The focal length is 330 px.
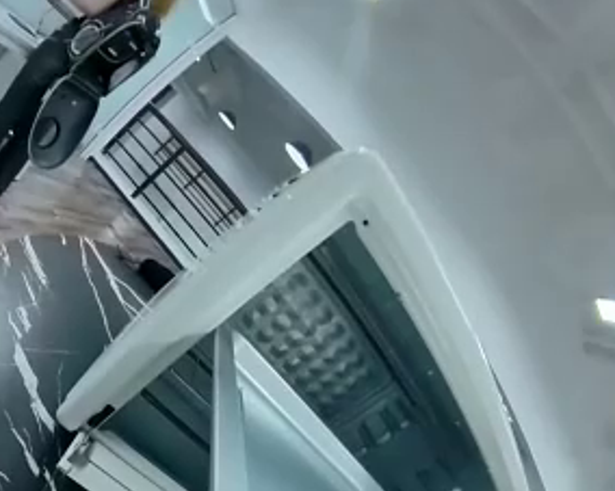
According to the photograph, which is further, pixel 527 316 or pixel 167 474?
pixel 527 316

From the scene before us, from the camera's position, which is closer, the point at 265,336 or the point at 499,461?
the point at 499,461

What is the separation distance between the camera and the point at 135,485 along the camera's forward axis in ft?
0.516

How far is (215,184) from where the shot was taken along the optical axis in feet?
12.290

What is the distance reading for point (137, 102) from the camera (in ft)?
10.948

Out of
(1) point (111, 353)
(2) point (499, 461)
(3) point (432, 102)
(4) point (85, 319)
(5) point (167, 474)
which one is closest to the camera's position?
(1) point (111, 353)

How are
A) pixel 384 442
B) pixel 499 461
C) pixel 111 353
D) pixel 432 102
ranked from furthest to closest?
pixel 432 102
pixel 384 442
pixel 499 461
pixel 111 353

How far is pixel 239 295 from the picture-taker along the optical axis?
0.552ft

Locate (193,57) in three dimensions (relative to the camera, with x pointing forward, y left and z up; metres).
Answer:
(3.473, 1.130, 2.140)

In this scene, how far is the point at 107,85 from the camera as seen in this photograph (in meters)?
1.438

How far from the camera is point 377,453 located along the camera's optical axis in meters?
0.377

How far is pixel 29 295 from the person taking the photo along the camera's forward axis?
0.241 m

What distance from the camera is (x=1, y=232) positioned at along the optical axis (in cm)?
120.6

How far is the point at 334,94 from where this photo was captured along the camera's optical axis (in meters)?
3.460

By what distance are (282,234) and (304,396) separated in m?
0.365

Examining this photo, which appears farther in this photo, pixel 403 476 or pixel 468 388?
pixel 403 476

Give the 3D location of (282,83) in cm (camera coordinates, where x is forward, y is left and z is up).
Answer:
(347.0, 20.7, 169.5)

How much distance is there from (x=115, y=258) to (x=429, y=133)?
3.485m

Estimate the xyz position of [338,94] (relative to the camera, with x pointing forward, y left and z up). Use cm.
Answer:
(345.7, -34.4, 154.4)

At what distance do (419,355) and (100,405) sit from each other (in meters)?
0.227

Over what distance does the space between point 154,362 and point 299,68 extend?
3824 millimetres

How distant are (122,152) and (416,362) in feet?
13.353

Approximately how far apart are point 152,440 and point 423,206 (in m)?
3.503
